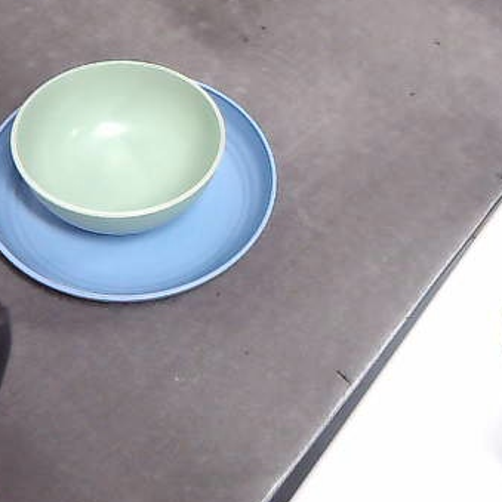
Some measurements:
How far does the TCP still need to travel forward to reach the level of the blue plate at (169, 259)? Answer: That'd be 11.6 inches.
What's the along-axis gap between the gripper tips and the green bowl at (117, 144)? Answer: 14.6 inches more.
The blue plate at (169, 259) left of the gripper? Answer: Yes.
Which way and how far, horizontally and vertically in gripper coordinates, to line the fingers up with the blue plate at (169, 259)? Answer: The gripper should go 2.5 inches to the left and 6.0 inches down.
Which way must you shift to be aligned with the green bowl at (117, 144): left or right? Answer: I'm going with left.
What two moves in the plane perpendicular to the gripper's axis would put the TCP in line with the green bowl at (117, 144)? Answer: The sideways and vertical offset from the gripper's axis to the green bowl at (117, 144) is 4.3 inches to the left and 3.8 inches down.
